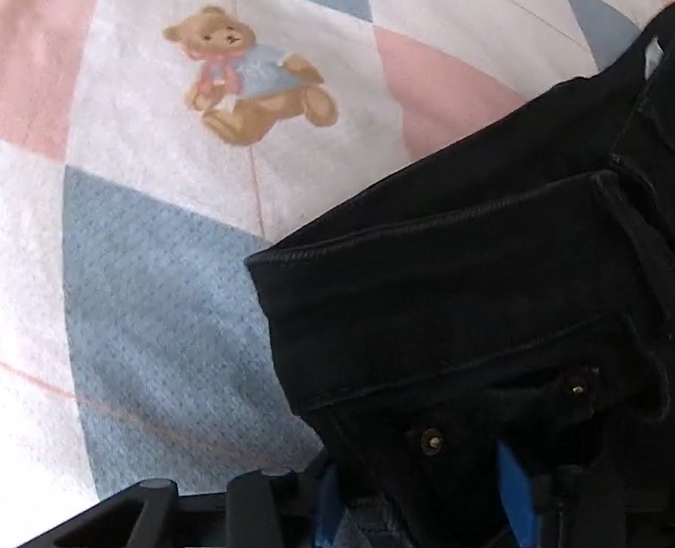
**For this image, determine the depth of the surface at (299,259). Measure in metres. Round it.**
Around 0.14 meters

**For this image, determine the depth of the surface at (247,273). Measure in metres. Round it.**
Around 0.15 meters

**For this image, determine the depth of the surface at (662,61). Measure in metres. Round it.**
Around 0.22 meters

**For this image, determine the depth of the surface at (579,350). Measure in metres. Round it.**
Around 0.14 meters

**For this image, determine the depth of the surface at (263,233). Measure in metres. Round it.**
Around 0.16 meters

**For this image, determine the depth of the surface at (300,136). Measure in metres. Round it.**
Around 0.17 meters

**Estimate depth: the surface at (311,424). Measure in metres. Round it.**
Around 0.13 meters

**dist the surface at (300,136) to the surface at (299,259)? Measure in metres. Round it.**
Around 0.06 meters

